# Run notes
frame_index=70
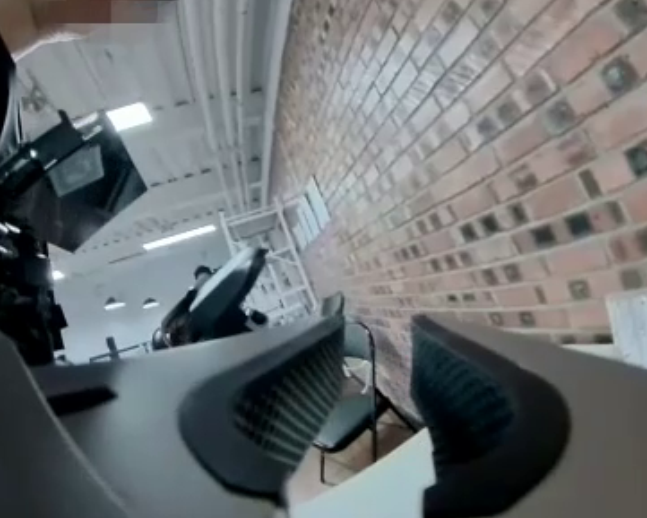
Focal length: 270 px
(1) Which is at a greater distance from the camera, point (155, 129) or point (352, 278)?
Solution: point (155, 129)
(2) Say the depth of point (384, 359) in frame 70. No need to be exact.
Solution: 158 cm
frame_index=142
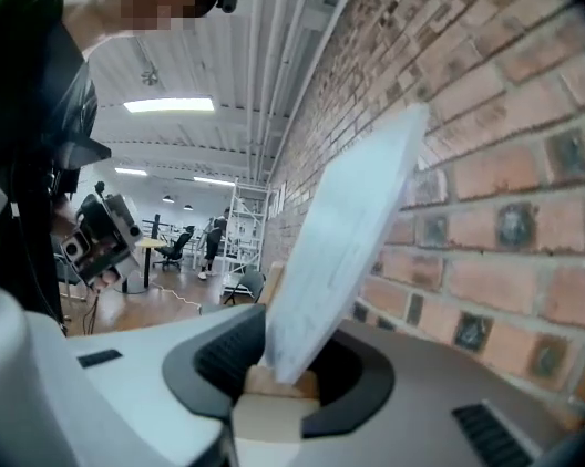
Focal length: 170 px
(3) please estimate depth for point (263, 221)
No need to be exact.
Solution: 273 cm
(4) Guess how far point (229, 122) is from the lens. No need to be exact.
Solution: 212 cm
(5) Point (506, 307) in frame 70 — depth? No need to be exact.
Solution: 56 cm
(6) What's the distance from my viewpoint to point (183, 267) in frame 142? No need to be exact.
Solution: 362 cm
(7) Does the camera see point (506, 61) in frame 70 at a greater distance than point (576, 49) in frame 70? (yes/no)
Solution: yes
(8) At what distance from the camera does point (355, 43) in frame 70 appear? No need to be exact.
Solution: 67 cm
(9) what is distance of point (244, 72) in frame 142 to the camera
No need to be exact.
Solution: 144 cm
